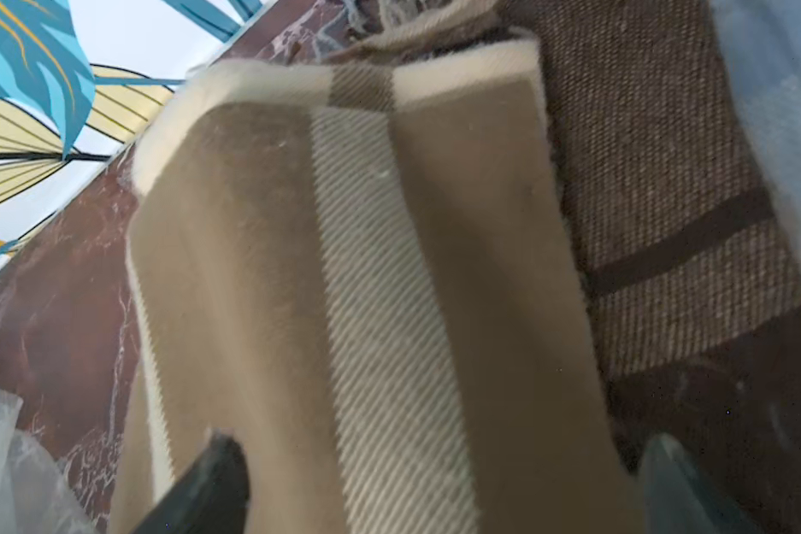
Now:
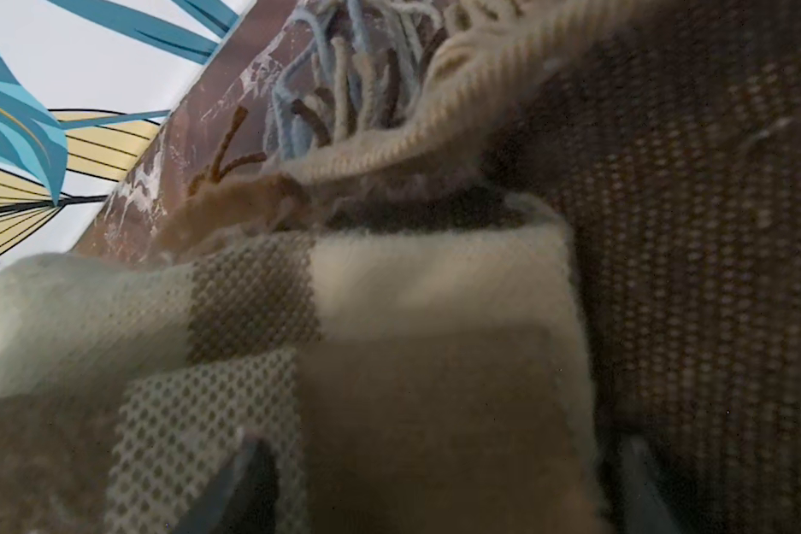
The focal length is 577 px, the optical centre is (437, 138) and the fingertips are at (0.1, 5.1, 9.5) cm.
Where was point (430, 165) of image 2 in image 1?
[463, 26]
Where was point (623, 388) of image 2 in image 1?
[561, 109]
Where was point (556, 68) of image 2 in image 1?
out of view
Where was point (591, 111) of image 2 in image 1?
out of view
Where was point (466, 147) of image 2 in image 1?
[488, 7]
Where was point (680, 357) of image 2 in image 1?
[586, 90]
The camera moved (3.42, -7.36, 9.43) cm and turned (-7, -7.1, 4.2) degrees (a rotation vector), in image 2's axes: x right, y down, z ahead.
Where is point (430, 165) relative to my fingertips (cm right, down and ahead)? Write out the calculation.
Match in image 1: (463, 26)
Lens distortion: small
Corrected for the turn = (463, 26) rotated by (7, 7.1, -4.2) degrees = (526, -56)
Disparity in y = -56 − 165 = -221 px
Pixels from centre = -56 − 138 = -194 px
Depth = (focal length × move down − pixels from centre × move ahead) ÷ disparity = (577 × (-7.36) − (-194) × 9.43) ÷ (-221) = (-4246.72 − (-1829.42)) ÷ (-221) = -2417.3 ÷ (-221) = 10.9 cm
Right of the camera = (x − centre x) × depth ÷ focal length = (430 − 437) × 10.9 ÷ 577 = -0.1 cm
Down from the camera = (y − centre y) × depth ÷ focal length = (165 − 138) × 10.9 ÷ 577 = 0.5 cm
Offset = (right, down, depth) − fingertips = (-0.1, 0.5, 10.9) − (0.1, 5.1, 9.5) = (-0.2, -4.6, 1.4) cm
Is that point where the fingertips would close? no
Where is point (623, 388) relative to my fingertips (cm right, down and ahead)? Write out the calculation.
Match in image 1: (561, 109)
Lens distortion: small
Corrected for the turn = (561, 109) rotated by (7, 7.1, -4.2) degrees = (635, 23)
Disparity in y = 23 − 388 = -365 px
Pixels from centre = 23 − 138 = -115 px
Depth = (focal length × move down − pixels from centre × move ahead) ÷ disparity = (577 × (-7.36) − (-115) × 9.43) ÷ (-365) = (-4246.72 − (-1084.45)) ÷ (-365) = -3162.27 ÷ (-365) = 8.7 cm
Right of the camera ≈ 2.8 cm
Down from the camera ≈ 3.5 cm
Offset = (right, down, depth) − fingertips = (2.8, 3.5, 8.7) − (0.1, 5.1, 9.5) = (2.7, -1.6, -0.8) cm
Is that point where the fingertips would close? maybe
